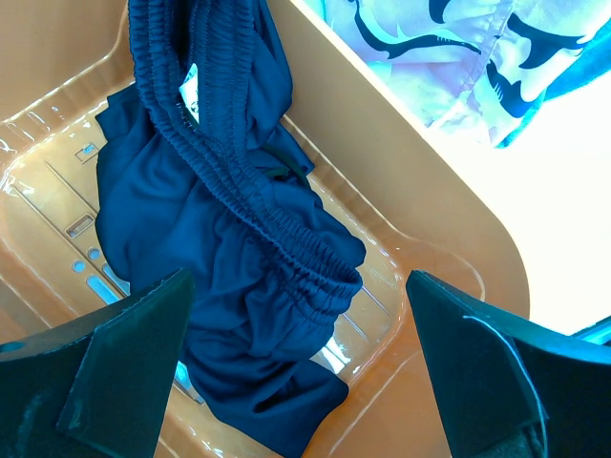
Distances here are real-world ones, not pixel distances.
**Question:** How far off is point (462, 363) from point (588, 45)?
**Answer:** 23.1 centimetres

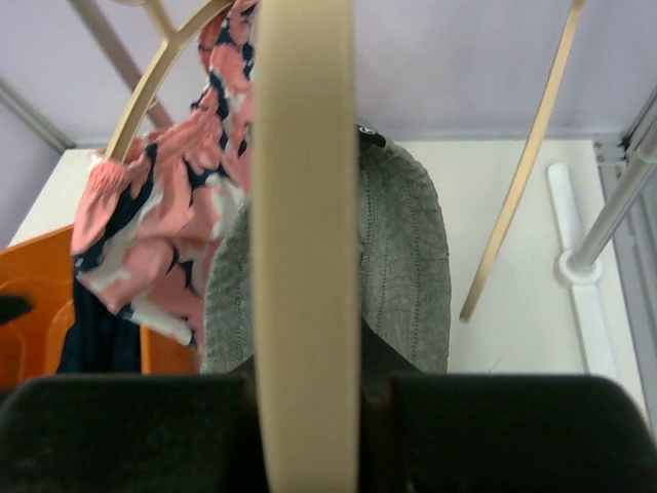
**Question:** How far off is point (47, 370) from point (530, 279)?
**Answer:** 75.8 centimetres

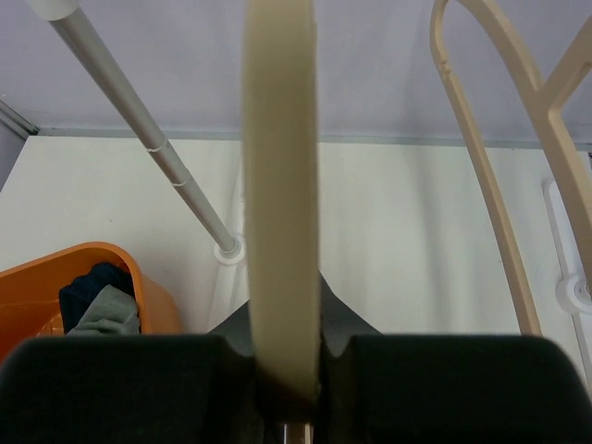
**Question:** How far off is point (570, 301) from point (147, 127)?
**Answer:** 57.4 centimetres

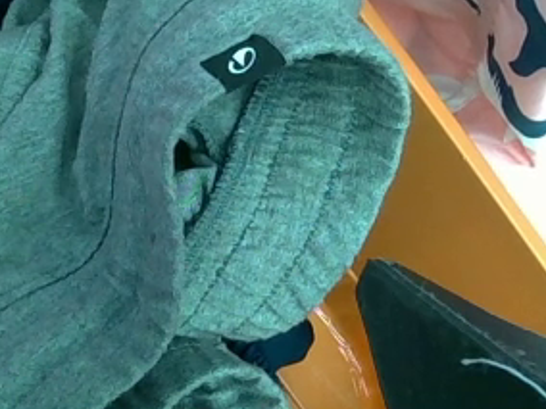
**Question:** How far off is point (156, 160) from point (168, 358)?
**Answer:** 7.3 centimetres

